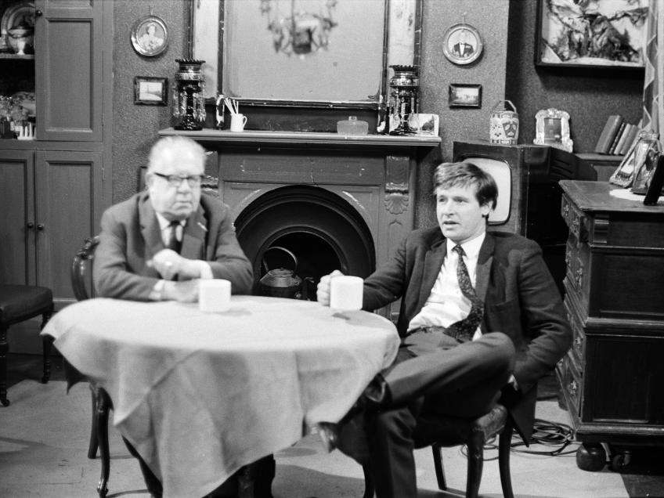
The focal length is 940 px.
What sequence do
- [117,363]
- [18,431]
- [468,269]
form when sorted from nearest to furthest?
1. [117,363]
2. [468,269]
3. [18,431]

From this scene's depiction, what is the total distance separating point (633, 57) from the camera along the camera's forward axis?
19.1 feet

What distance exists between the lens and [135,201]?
117 inches

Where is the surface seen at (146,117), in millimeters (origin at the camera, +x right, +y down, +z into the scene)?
(-1078, -763, 5509)

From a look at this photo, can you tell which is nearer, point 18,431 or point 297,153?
point 18,431

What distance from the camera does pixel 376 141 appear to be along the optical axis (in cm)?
522

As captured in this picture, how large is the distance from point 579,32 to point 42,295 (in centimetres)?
354

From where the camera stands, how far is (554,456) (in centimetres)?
407

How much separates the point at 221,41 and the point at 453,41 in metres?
1.34

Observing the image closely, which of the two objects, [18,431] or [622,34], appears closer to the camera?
[18,431]

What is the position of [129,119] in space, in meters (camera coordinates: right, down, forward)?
(-1.17, -0.75, 5.50)

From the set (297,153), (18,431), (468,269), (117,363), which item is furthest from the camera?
(297,153)

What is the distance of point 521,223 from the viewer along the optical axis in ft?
16.5

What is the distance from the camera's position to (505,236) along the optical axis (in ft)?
10.9

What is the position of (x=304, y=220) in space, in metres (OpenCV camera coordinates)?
(-0.16, -0.17, 5.67)

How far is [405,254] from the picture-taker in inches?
134

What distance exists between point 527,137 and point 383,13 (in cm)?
127

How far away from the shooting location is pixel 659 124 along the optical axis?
4.82 m

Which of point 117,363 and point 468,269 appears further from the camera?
point 468,269

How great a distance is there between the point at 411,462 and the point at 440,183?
95 centimetres

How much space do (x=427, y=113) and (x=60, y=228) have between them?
7.34 ft

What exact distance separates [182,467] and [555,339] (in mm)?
1306

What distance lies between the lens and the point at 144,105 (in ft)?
18.0
